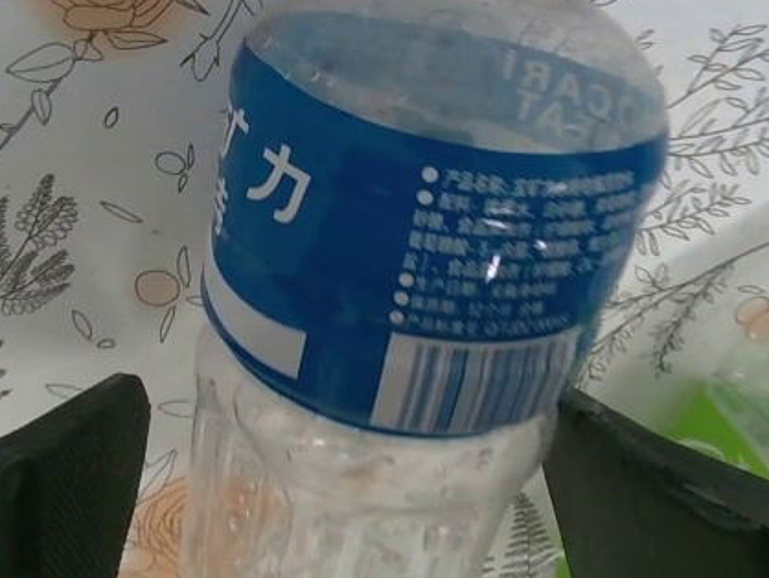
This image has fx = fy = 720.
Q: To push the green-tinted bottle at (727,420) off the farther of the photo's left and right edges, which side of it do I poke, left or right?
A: right
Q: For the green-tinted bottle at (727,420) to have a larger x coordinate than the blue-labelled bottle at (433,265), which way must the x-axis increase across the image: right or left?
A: right
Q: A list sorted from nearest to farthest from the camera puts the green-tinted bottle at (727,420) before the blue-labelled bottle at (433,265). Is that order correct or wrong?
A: wrong
